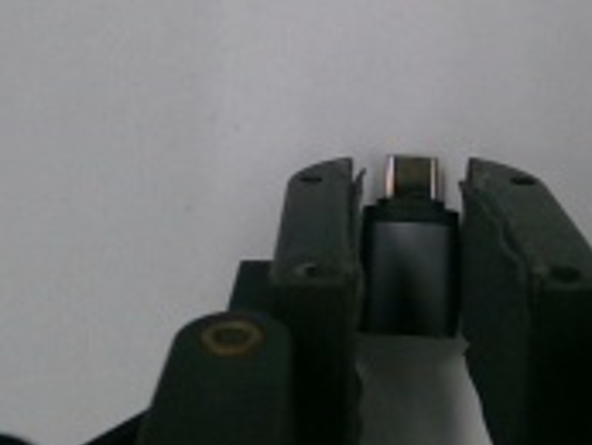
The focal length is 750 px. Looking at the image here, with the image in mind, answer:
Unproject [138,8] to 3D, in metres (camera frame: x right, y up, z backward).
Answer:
(-0.026, 0.035, -0.122)

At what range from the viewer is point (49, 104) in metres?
0.121

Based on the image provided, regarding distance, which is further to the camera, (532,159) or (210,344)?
(532,159)

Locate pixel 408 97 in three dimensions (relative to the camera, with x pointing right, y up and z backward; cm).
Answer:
(1.8, 2.0, -11.7)

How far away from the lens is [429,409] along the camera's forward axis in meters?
0.111

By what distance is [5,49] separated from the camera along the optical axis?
123 millimetres

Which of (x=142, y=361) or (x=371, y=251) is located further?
(x=142, y=361)

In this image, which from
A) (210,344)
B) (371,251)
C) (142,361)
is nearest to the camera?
(210,344)

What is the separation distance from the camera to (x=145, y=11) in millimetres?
122

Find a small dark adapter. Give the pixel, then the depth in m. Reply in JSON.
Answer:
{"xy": [408, 251], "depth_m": 0.088}

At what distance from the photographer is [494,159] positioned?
115 millimetres

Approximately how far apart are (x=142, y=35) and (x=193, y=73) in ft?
0.036

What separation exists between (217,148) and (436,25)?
0.041 meters

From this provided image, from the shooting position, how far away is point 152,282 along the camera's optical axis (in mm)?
116

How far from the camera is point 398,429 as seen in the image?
0.111 meters

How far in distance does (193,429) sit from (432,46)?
0.080m

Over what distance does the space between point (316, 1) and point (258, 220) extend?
0.037 meters

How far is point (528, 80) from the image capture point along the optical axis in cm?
11.6
